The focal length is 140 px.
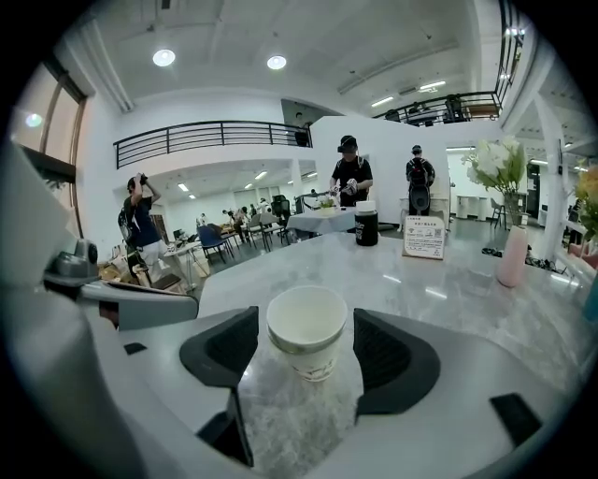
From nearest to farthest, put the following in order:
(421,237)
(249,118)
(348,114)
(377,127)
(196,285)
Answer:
(421,237)
(196,285)
(377,127)
(249,118)
(348,114)

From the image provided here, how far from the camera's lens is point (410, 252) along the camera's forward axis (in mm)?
351

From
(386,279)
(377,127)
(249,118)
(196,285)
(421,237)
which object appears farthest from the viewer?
(249,118)

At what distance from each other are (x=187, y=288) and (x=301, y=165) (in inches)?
194.07

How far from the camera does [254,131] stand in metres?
3.586

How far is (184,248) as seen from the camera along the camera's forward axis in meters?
1.438

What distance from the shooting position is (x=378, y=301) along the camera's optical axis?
0.229 m

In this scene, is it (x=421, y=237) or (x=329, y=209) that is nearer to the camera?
(x=421, y=237)

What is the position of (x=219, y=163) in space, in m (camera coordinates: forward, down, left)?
(3.221, -2.131, 2.242)

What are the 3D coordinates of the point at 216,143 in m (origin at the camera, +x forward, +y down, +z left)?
(3.129, -2.750, 2.394)

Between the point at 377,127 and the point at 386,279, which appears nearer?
the point at 386,279

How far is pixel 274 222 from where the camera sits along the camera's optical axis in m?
3.292

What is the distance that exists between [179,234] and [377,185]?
7.091 meters

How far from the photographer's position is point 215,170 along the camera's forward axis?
3.670m

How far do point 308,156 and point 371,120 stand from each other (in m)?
2.363

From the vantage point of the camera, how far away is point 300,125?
4413mm

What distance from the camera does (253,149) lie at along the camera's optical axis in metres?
3.566

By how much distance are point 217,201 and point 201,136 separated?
282.8 centimetres

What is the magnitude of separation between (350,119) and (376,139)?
1.021m

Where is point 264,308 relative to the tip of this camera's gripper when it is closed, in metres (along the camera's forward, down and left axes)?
(0.156, 0.079, 0.067)

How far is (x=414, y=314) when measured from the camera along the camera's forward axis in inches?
7.03

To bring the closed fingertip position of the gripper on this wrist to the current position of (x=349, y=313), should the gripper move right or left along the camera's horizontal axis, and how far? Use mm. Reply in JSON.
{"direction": "right", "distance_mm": 87}

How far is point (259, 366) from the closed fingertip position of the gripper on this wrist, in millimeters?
128

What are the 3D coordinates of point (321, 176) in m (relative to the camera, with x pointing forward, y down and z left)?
(4.465, -2.200, -0.667)

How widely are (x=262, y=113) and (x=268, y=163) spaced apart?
173.3 cm

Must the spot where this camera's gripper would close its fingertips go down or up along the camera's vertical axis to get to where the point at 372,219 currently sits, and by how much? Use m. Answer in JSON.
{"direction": "up", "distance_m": 0.131}

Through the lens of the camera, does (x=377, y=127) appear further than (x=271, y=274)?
Yes
